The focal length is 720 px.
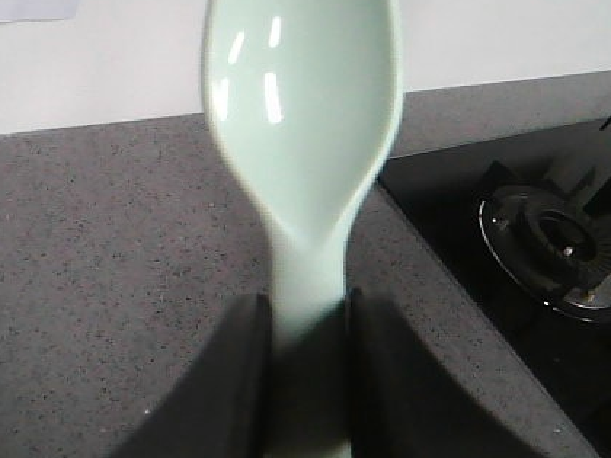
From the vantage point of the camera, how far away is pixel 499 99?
0.979 meters

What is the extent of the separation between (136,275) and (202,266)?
5.5 cm

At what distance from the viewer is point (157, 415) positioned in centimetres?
8.3

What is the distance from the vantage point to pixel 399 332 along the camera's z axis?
10.3 centimetres

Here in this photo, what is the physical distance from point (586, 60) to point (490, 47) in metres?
0.288

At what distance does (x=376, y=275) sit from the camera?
2.115 feet

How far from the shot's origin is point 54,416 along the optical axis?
0.451m

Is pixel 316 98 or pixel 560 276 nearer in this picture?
pixel 316 98

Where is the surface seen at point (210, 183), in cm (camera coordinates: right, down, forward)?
(-8.4, -4.0, 63.6)

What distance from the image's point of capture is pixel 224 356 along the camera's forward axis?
3.76 inches

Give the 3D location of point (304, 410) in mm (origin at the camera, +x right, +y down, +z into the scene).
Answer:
(0, 26, 108)

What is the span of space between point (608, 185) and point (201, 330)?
61.9 centimetres

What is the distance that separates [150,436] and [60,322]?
44.1 centimetres

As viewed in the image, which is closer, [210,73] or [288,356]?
[288,356]

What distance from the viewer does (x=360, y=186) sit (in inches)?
5.10

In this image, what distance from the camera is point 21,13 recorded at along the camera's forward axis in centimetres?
49.8

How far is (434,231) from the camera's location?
710 millimetres

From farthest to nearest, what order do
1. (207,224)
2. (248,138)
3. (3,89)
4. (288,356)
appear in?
(207,224)
(3,89)
(248,138)
(288,356)

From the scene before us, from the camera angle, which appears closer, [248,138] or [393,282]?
[248,138]

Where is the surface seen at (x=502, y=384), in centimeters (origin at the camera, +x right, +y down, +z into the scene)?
(16.5, 12.8, 61.9)

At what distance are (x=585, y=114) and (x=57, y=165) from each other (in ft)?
2.549

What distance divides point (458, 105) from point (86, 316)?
58.6 centimetres

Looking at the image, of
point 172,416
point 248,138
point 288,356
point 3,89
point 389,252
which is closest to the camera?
point 172,416
